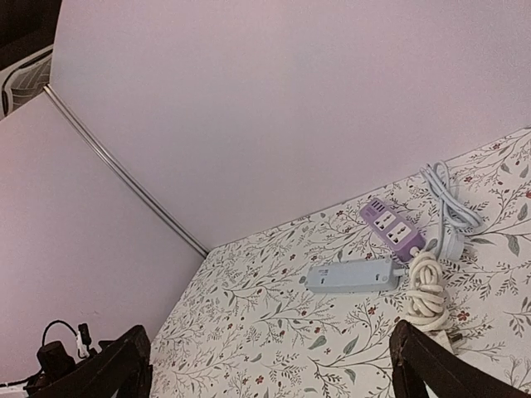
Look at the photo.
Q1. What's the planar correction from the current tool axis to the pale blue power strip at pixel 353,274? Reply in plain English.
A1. The sideways and vertical offset from the gripper's axis to the pale blue power strip at pixel 353,274 is 13.5cm right and 19.4cm down.

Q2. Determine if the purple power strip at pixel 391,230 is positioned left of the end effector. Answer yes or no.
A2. no

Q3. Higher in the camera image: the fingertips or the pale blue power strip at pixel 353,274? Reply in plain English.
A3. The pale blue power strip at pixel 353,274 is higher in the camera image.

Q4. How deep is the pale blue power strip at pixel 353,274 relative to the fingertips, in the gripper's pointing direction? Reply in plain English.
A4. Depth-wise, along the approach, the pale blue power strip at pixel 353,274 lies in front of the fingers by 26.1cm.

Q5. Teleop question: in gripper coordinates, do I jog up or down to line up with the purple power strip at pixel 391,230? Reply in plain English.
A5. To aim directly at the purple power strip at pixel 391,230, the end effector must shift, in its own frame, down.

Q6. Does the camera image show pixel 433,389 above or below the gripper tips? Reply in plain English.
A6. In the camera image, pixel 433,389 is below the gripper tips.

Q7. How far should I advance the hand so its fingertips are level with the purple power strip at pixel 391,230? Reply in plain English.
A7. The purple power strip at pixel 391,230 lies ahead of the gripper tips, along the gripper axis, by 29.5cm.

